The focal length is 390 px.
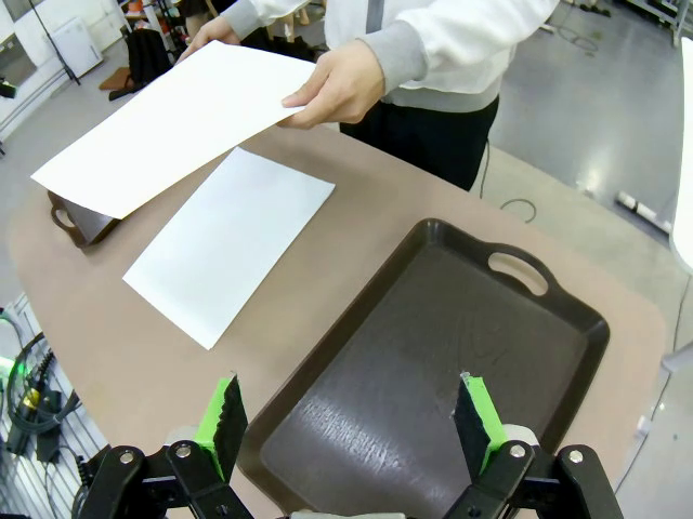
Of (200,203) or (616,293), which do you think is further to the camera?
(200,203)

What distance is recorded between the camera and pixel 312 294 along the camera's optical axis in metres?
0.481

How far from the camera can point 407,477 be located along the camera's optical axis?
37.3 centimetres

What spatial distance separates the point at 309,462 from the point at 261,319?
179mm

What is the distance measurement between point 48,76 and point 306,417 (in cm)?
373.0

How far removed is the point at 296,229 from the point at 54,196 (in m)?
0.545

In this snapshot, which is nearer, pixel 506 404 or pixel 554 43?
pixel 506 404

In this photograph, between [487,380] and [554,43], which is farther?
[554,43]

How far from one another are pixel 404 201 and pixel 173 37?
2554 millimetres

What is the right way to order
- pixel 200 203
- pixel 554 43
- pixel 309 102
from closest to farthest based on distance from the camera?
pixel 309 102
pixel 200 203
pixel 554 43

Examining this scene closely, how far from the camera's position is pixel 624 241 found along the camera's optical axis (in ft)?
4.440

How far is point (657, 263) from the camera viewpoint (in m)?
1.265

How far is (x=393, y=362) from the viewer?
44.2cm

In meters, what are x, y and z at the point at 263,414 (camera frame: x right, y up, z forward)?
(-0.082, -0.154, 0.401)

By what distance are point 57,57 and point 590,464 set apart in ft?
12.363

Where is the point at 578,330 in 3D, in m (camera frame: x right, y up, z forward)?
(0.276, -0.068, 0.396)

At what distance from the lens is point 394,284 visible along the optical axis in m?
0.475

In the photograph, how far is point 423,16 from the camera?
341 millimetres

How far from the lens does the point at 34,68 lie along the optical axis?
229.5 cm

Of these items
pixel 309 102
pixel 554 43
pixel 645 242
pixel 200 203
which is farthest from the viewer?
pixel 554 43

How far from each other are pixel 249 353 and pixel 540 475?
0.404 m

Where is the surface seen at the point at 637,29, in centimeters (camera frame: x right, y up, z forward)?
(245.1, 199.8, 209.3)

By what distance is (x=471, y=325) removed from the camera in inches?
17.17
